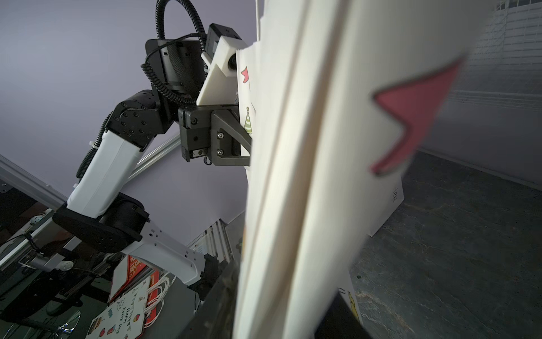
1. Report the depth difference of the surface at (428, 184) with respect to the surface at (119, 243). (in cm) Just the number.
16.3
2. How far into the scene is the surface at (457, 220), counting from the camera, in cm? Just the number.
44.5
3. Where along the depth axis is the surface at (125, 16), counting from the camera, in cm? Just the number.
52.1
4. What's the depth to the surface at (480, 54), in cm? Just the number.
37.4
